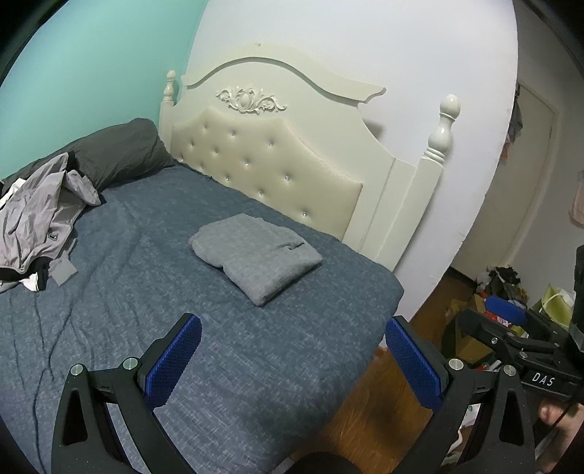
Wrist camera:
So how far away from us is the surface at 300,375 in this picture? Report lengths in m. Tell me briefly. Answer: Close to 0.332 m.
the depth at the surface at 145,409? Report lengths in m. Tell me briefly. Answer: About 0.044 m from the camera.
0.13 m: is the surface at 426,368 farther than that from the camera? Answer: No
